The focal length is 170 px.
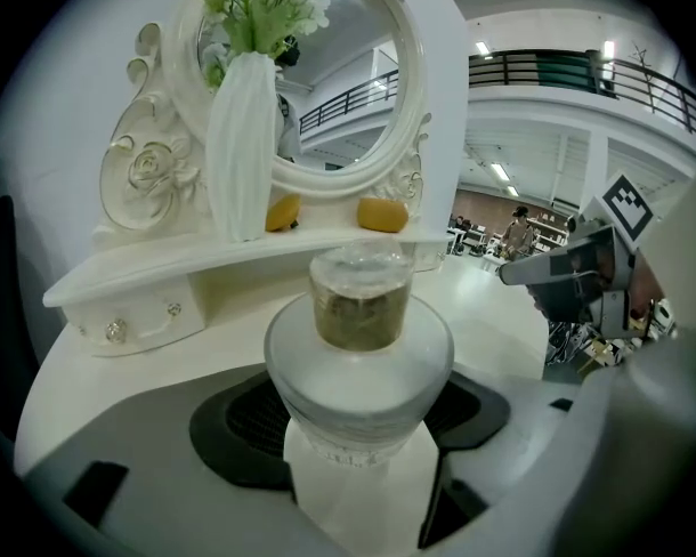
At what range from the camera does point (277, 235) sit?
0.207 m

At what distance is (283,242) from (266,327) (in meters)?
0.100

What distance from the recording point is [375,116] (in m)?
2.493

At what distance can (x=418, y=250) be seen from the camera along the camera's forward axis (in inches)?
13.96

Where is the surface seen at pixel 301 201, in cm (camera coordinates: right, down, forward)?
(-7.7, -12.7, 26.6)

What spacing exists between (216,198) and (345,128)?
4.295 metres

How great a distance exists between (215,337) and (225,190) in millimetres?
155

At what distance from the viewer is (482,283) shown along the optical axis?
375 mm

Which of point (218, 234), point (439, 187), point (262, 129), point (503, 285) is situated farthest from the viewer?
point (439, 187)

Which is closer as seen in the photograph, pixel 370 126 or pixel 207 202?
pixel 207 202

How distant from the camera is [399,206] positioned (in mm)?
293

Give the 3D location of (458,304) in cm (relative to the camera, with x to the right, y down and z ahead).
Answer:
(20.0, 4.8, 27.9)

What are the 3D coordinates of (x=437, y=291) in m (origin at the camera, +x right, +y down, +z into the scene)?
(0.176, 0.026, 0.313)

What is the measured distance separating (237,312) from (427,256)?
381mm

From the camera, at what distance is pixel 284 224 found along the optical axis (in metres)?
0.225

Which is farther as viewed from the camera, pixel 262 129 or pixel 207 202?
pixel 207 202

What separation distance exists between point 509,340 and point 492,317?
0.058 metres

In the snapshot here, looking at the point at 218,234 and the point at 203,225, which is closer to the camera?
the point at 218,234

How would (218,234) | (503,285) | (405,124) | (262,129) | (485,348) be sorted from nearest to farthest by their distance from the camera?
(262,129)
(218,234)
(485,348)
(405,124)
(503,285)

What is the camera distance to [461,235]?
4733 millimetres

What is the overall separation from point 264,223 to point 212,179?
0.073 m

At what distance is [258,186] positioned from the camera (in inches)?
6.08

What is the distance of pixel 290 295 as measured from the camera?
0.822 ft
